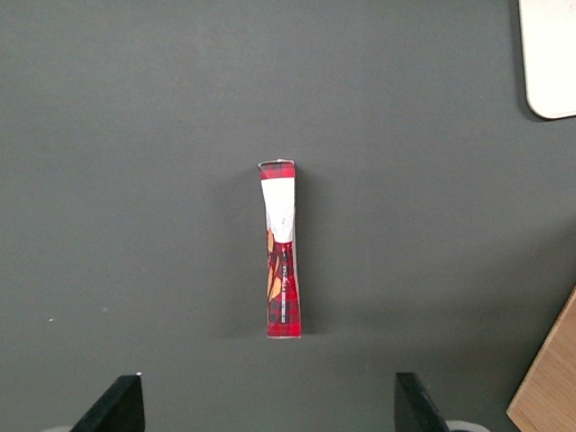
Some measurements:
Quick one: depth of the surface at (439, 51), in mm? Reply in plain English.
The surface at (439, 51) has a depth from the camera of 569 mm.
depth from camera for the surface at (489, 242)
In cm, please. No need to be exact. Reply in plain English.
The depth of the surface at (489, 242) is 59 cm.
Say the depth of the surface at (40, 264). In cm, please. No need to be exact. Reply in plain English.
The surface at (40, 264) sits 62 cm from the camera.
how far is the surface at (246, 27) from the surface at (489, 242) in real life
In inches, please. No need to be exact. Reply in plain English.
distance from the surface at (489, 242) to the surface at (246, 27) is roughly 17 in
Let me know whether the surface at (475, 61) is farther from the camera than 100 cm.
No
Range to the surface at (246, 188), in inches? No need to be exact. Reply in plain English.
From the lens, the surface at (246, 188) is about 24 in away.
